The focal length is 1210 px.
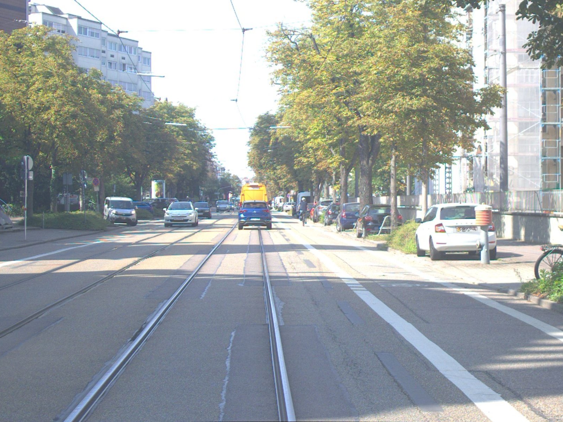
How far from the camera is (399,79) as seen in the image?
3661 centimetres

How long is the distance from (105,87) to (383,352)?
54.4 meters

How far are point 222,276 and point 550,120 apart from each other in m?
50.2

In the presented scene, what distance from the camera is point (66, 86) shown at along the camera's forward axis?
62194 mm

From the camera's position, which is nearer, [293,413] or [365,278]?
[293,413]

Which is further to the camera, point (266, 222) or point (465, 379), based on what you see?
point (266, 222)

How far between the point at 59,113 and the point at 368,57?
2106 centimetres

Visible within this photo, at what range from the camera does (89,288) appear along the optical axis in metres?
20.3

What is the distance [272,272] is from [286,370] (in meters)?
13.7

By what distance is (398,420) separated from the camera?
8324 millimetres

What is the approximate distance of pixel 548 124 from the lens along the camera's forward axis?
2784 inches

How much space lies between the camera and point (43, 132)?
2586 inches

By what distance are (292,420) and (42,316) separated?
7.86 m

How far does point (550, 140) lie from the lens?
69.9m

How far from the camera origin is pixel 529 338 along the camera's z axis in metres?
13.6

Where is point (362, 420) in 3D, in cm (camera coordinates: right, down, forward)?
(57, 145, 840)

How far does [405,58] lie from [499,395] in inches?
1133

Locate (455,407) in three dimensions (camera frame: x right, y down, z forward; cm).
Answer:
(129, 145, 892)

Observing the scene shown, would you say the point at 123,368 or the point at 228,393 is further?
the point at 123,368

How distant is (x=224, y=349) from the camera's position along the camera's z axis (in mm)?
12185

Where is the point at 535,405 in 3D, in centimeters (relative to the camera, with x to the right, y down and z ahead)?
(189, 144, 897)

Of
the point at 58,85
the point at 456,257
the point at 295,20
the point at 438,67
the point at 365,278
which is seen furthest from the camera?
the point at 58,85

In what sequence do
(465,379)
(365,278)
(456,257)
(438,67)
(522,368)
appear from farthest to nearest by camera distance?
(438,67)
(456,257)
(365,278)
(522,368)
(465,379)
